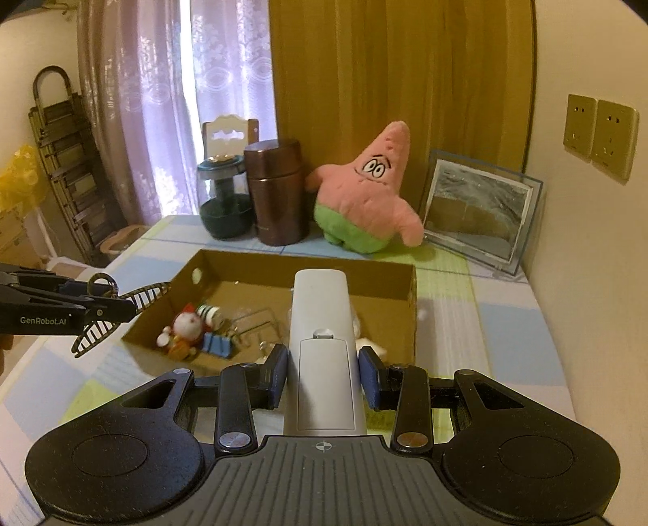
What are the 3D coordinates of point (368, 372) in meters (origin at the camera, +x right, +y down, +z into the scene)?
(0.017, 0.034, 0.109)

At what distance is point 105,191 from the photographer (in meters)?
1.774

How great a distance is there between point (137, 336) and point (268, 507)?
1.218 ft

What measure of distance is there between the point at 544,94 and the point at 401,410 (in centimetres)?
58.2

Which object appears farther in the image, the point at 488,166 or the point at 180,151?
the point at 180,151

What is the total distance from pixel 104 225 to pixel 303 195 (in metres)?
2.090

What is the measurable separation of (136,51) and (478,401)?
204.6 centimetres

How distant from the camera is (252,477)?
4.6 centimetres

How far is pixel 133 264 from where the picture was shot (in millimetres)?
552

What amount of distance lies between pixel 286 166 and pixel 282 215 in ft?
0.307

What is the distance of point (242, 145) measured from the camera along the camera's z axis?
1.152 meters

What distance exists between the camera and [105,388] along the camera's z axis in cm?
31.4

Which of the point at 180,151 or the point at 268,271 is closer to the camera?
the point at 268,271

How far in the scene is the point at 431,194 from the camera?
0.525 metres

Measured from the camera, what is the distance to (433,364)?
34.0 cm

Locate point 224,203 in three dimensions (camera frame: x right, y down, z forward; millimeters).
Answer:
(-203, -158, 590)

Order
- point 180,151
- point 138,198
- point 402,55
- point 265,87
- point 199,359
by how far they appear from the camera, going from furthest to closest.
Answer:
1. point 138,198
2. point 180,151
3. point 265,87
4. point 402,55
5. point 199,359

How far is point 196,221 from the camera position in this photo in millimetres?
694

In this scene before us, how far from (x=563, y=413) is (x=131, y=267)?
0.775 metres

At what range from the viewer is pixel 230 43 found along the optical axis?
109.5 centimetres

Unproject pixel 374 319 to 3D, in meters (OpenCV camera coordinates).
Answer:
(0.069, 0.054, 0.408)

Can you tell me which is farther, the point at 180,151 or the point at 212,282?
the point at 180,151

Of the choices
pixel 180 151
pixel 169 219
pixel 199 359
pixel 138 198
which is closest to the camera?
pixel 199 359
